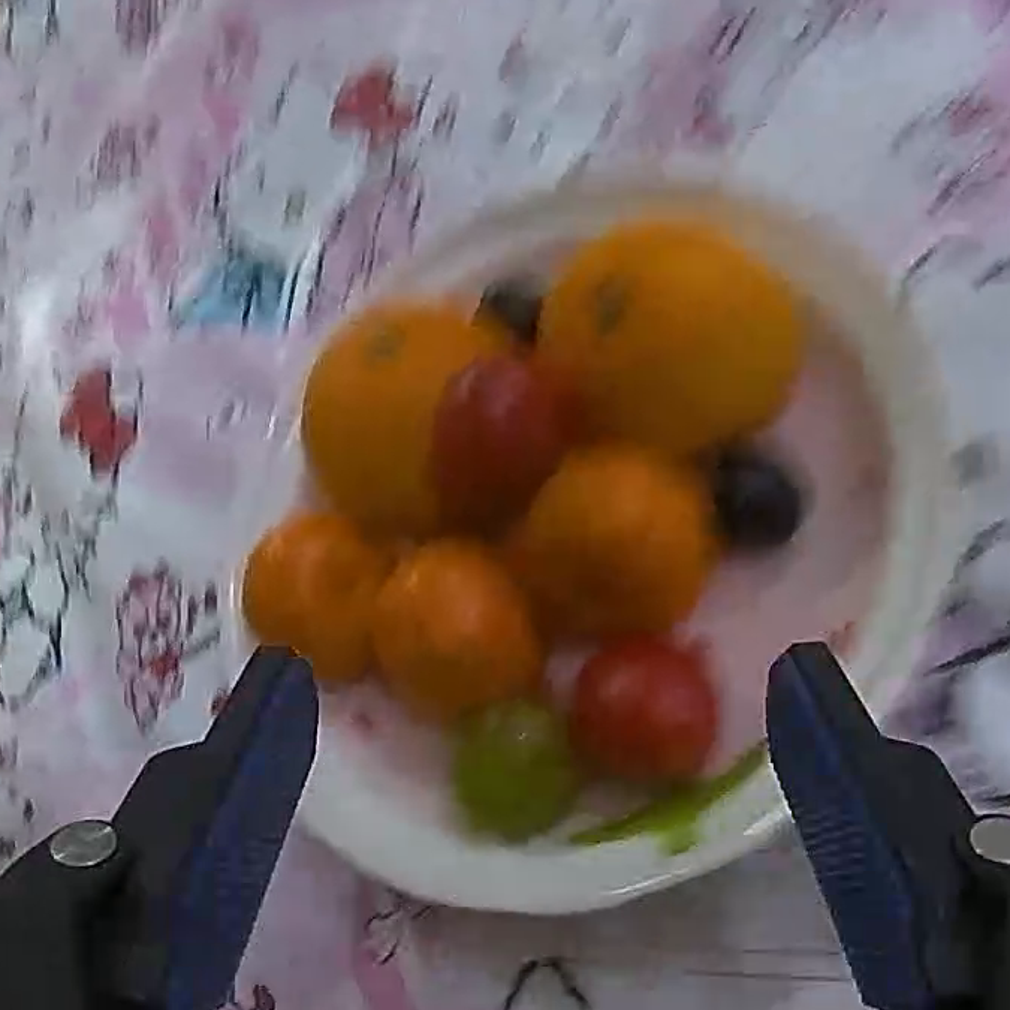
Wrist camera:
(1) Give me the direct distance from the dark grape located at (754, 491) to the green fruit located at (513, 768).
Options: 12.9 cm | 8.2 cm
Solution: 8.2 cm
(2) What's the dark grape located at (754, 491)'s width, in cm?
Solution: 2.1 cm
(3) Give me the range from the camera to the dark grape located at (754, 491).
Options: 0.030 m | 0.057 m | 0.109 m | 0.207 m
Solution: 0.207 m
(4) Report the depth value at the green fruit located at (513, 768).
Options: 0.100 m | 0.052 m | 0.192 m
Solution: 0.192 m
